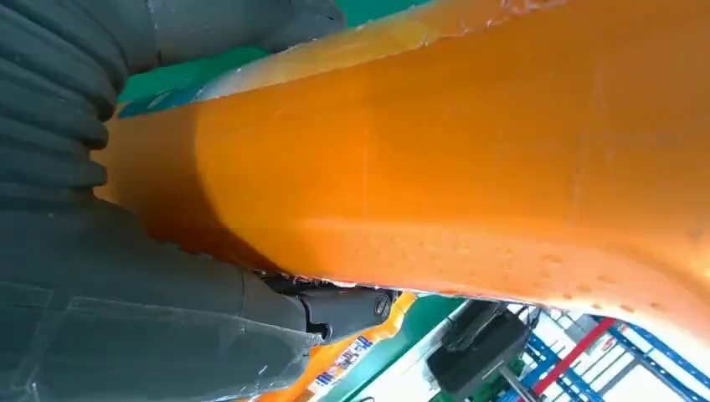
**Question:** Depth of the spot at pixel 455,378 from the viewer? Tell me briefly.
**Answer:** The spot at pixel 455,378 sits 87.7 centimetres from the camera.

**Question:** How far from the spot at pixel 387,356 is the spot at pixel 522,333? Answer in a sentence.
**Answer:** Measured in 3D, the distance from the spot at pixel 522,333 to the spot at pixel 387,356 is 37.0 centimetres.

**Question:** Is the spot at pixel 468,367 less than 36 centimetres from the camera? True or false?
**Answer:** false

